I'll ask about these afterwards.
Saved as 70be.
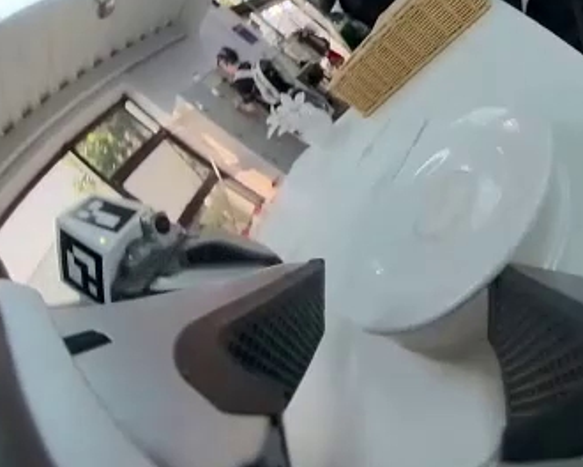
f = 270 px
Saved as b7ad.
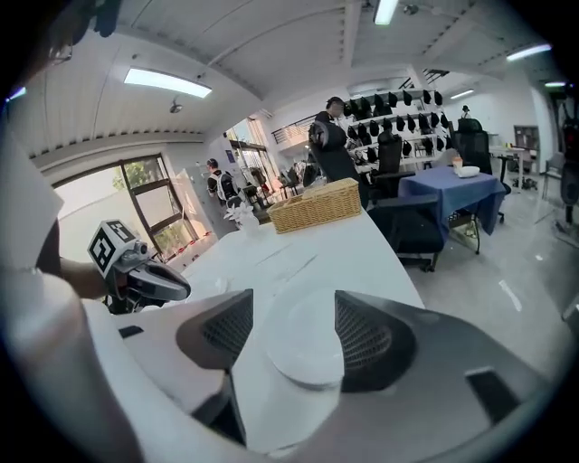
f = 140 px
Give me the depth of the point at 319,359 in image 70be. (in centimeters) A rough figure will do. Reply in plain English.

About 23 centimetres.

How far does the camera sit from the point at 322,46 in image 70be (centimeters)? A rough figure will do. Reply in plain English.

Close to 344 centimetres.

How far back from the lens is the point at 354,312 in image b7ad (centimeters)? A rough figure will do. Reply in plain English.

It's 7 centimetres away.

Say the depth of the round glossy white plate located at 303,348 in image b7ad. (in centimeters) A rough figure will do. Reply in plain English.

Around 13 centimetres.

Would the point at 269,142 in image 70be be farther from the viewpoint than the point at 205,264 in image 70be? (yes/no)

Yes.

